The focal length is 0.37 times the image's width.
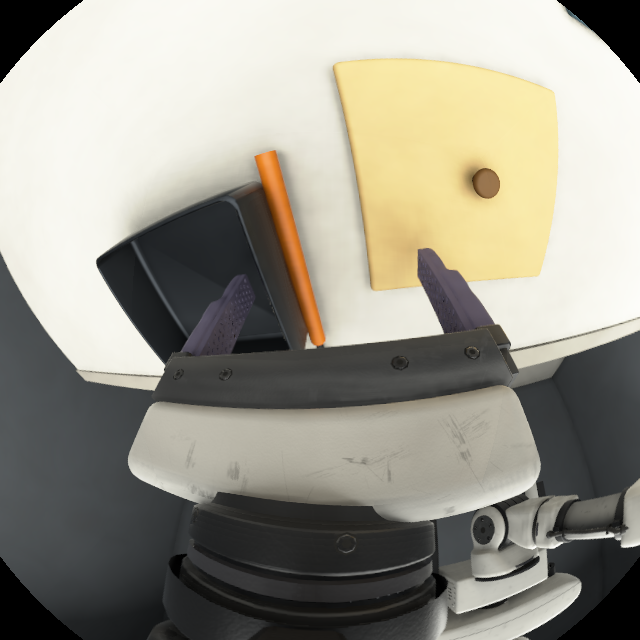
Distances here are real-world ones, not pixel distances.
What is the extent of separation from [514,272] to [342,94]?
0.605ft

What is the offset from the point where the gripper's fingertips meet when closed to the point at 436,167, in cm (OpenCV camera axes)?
(6.5, -6.4, -3.5)

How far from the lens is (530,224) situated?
12.4cm

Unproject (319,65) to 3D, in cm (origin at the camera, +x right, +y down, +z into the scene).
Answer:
(0.0, -15.0, 8.4)

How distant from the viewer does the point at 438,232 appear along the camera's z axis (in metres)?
0.143

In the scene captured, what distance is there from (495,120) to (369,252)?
0.438 ft

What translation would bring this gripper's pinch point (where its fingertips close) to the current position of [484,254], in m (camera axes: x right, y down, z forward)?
(0.118, -0.020, -0.002)

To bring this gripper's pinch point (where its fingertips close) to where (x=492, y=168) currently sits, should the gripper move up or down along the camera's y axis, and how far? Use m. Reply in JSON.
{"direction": "up", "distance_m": 0.069}

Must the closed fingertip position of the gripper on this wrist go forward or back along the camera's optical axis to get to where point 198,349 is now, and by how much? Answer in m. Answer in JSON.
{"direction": "back", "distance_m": 0.048}

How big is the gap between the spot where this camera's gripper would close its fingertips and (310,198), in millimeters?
52

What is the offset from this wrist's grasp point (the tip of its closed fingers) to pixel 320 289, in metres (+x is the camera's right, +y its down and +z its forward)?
(-0.007, 0.005, 0.042)

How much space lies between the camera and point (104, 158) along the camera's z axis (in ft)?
0.363

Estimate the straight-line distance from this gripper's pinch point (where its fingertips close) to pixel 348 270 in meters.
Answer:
0.033

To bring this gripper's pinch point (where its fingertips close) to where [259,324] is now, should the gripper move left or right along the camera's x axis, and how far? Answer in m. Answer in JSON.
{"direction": "left", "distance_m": 0.063}

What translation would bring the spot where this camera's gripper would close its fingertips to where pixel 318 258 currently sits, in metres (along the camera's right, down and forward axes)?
(-0.008, -0.016, 0.024)

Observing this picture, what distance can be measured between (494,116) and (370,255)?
136 mm

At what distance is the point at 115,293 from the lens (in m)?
0.146

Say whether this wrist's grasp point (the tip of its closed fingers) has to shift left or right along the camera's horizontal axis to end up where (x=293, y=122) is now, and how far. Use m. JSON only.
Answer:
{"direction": "left", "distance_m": 0.023}

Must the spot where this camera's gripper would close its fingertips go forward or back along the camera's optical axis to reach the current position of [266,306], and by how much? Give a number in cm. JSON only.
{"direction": "forward", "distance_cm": 5.2}

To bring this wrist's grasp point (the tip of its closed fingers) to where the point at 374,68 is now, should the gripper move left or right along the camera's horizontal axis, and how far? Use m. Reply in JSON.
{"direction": "right", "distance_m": 0.023}
